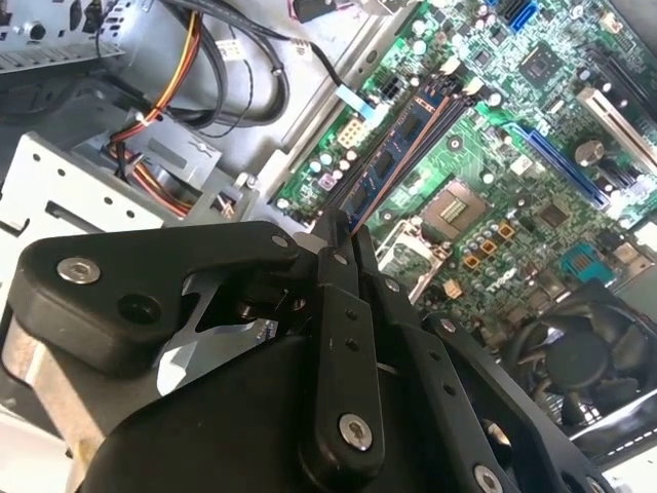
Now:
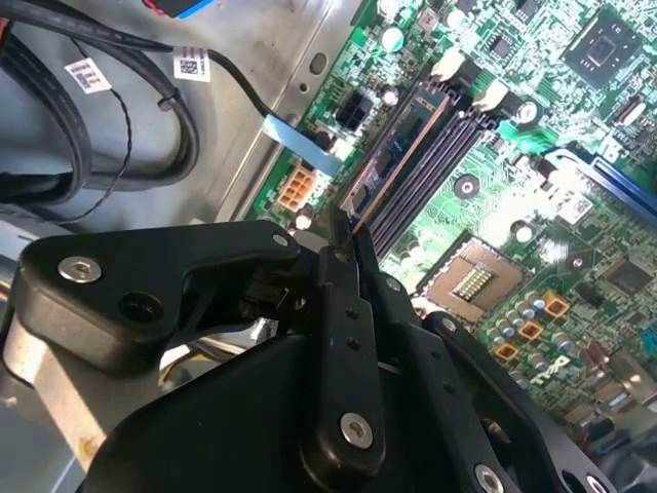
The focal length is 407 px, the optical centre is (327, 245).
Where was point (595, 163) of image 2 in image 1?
[532, 134]
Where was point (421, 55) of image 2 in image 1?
[434, 58]
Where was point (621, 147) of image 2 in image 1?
[550, 127]
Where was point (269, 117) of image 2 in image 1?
[341, 85]
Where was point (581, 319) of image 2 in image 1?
[522, 244]
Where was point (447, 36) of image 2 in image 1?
[451, 48]
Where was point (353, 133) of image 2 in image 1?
[389, 101]
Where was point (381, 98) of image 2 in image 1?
[408, 81]
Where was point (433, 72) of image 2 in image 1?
[441, 69]
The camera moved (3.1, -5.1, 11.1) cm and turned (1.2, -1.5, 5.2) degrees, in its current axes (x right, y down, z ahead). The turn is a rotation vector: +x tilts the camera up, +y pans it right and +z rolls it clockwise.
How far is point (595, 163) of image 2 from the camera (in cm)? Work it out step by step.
In image 1: (532, 134)
Lens distortion: small
With the camera's turn undone = (532, 134) rotated by (-1.2, 1.5, -5.2) degrees = (534, 123)
Shift in x = 534 - 595 = -61 px
Pixels from centre = 534 - 327 = 207 px
Depth = (focal length × move right - pixels from centre × move ahead) / shift = (407 × 3.1 - 207 × 11.1) / (-61) = (1261.7 - 2297.7) / (-61) = -1036 / (-61) = 17.0 cm
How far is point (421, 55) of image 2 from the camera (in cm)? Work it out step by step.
In image 1: (434, 58)
Lens distortion: small
With the camera's turn undone = (434, 58) rotated by (-1.2, 1.5, -5.2) degrees = (427, 58)
Shift in x = 427 - 421 = 6 px, too small to triangulate
Estimated depth ≈ 16.0 cm
